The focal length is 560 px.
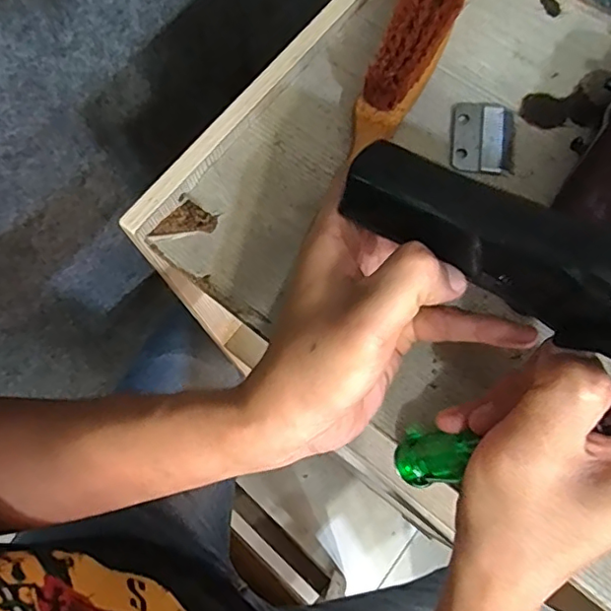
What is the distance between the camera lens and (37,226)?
606 mm

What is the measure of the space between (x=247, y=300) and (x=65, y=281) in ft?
1.553

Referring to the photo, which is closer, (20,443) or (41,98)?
(20,443)

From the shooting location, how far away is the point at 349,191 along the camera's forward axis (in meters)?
0.252

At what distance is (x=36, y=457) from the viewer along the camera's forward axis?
30.2cm

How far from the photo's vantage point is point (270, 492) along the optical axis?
1.138 meters

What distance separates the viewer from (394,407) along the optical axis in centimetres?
29.6

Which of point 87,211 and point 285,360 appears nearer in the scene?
point 285,360

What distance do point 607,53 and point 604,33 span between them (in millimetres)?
15

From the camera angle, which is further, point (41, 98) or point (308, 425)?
point (41, 98)

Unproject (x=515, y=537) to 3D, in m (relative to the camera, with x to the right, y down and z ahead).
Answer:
(0.079, 0.087, 0.210)

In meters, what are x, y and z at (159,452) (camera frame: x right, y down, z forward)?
(-0.073, 0.074, 0.279)

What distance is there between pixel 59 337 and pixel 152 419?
553mm

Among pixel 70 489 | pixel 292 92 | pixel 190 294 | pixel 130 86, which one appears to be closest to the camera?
pixel 70 489

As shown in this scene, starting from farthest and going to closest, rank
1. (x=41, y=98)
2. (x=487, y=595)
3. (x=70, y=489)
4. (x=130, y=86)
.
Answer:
(x=130, y=86)
(x=41, y=98)
(x=70, y=489)
(x=487, y=595)

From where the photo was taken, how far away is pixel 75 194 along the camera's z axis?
2.051 ft

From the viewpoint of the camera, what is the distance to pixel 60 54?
1.638 ft

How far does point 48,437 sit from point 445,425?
0.685 ft

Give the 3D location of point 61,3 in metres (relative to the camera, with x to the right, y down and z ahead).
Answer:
(-0.205, -0.254, 0.469)

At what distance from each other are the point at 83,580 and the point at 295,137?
0.990 ft

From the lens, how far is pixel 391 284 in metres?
0.214

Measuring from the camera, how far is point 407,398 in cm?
29.7

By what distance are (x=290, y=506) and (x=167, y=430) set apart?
930 mm
